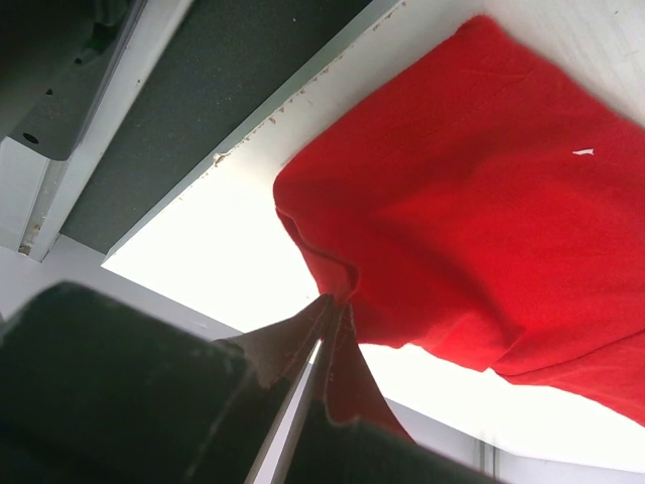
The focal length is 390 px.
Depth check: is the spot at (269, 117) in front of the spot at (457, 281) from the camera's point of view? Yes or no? yes
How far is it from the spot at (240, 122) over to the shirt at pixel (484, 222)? approx. 9.5cm
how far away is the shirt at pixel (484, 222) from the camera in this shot approx. 14.8cm
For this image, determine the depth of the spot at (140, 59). approx. 10.4cm
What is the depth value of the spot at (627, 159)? approx. 12.1cm
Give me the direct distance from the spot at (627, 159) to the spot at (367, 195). approx. 8.3cm
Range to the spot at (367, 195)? approx. 14.9cm
